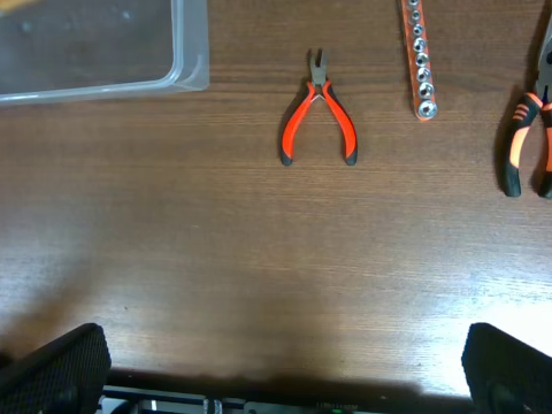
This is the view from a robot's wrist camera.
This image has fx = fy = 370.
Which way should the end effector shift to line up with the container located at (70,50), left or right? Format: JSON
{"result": "left"}

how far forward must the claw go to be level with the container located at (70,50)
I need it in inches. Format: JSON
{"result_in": 14.3}

